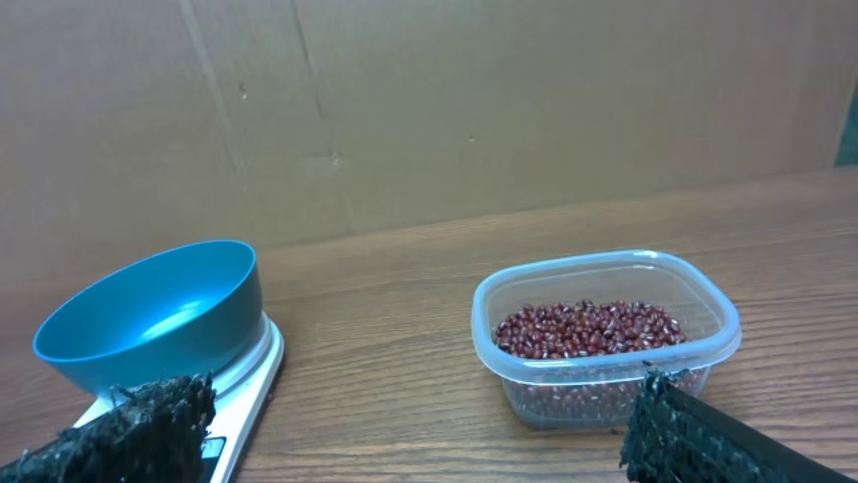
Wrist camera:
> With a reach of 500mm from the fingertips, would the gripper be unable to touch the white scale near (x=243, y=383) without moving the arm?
No
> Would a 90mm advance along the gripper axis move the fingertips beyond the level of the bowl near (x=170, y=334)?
No
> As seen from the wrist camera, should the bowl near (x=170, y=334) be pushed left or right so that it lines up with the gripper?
Right
